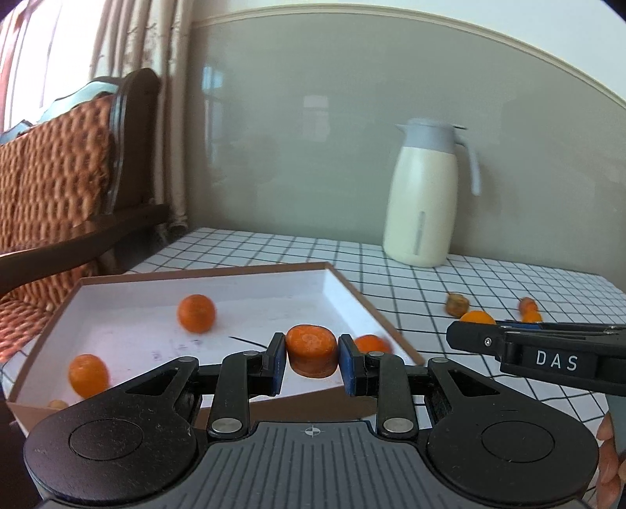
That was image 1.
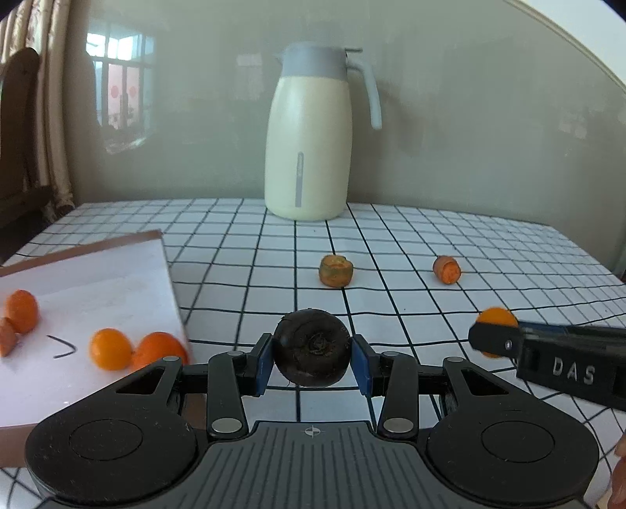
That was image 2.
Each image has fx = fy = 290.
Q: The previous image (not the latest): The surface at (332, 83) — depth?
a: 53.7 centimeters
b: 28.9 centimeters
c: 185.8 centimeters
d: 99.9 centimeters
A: a: 53.7 centimeters
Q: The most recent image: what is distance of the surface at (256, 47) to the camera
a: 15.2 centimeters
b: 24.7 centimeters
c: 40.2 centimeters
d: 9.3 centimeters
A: c: 40.2 centimeters
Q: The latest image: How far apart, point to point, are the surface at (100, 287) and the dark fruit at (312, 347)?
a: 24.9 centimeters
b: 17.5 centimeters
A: a: 24.9 centimeters
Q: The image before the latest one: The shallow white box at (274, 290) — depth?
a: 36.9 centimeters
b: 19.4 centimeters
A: a: 36.9 centimeters
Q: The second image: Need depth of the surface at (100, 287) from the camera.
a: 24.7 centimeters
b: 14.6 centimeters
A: a: 24.7 centimeters
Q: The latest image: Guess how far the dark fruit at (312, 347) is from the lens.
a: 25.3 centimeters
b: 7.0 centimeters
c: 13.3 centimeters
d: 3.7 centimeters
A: c: 13.3 centimeters
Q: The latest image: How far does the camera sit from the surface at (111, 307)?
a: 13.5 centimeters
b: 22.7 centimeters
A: b: 22.7 centimeters
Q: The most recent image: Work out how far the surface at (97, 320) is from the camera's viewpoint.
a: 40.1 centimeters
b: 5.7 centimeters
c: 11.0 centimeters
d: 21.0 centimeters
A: d: 21.0 centimeters
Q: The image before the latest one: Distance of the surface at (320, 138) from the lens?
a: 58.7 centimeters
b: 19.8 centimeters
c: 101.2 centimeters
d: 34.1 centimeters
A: a: 58.7 centimeters
